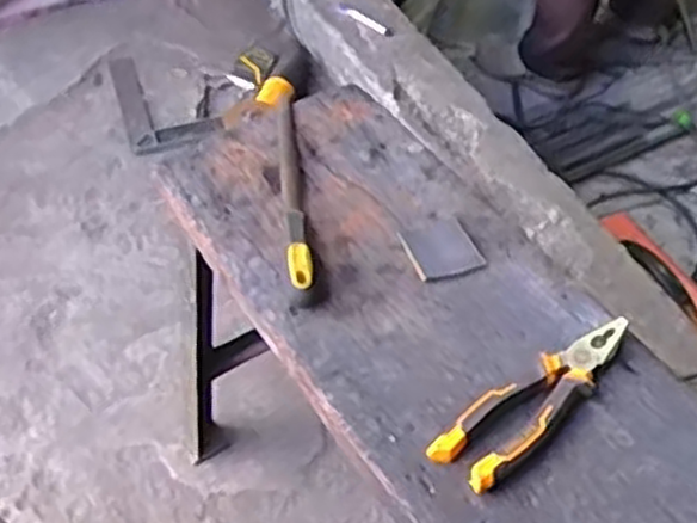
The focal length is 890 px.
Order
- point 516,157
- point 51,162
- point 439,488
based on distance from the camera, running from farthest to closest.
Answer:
1. point 51,162
2. point 516,157
3. point 439,488

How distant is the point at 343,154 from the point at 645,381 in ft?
1.226

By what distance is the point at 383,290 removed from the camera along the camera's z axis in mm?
773

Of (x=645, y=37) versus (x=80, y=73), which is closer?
(x=80, y=73)

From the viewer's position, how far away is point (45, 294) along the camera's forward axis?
4.309ft

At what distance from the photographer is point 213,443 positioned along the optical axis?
113.1 centimetres

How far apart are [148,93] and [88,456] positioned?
0.745 meters

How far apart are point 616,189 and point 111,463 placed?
3.887 ft

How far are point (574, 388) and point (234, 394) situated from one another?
59.6 cm

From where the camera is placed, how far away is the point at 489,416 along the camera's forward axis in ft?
2.184

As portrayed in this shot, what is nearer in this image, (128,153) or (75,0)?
(128,153)

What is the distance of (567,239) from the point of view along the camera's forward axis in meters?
1.239

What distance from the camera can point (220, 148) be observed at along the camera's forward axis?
895 mm

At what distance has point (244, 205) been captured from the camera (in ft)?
2.766

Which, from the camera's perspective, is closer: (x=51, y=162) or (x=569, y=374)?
(x=569, y=374)

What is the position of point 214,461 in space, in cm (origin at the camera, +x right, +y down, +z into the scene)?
(-16.8, 25.1, 111.1)

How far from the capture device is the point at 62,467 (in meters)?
1.113

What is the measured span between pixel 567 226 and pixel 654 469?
650mm

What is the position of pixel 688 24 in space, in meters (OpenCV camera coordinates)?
(0.850, -0.593, 2.218)

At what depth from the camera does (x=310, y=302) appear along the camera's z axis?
764 mm

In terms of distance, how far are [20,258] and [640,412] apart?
1.004 m

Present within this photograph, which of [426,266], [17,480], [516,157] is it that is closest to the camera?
[426,266]

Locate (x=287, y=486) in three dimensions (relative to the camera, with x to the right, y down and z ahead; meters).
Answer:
(-0.074, 0.271, 1.067)
